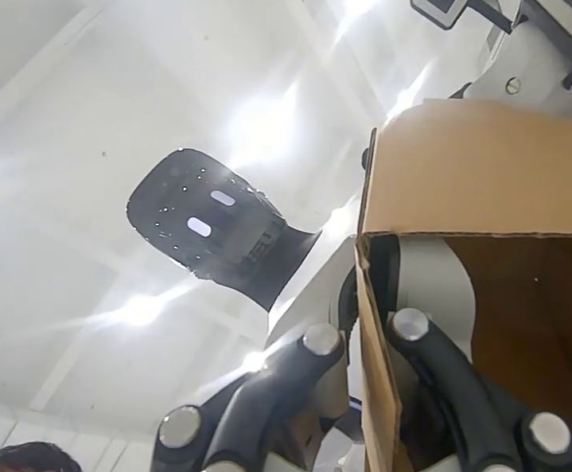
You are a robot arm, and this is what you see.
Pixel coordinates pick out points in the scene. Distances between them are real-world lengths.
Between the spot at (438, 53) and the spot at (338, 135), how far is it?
1.69 m

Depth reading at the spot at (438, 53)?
4.57 m

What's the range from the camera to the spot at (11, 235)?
3.88 m

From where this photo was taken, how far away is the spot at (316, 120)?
4.42 m

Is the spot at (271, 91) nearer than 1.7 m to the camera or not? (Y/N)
N

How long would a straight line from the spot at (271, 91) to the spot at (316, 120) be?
0.60 m

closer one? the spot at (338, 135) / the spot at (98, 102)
The spot at (98, 102)

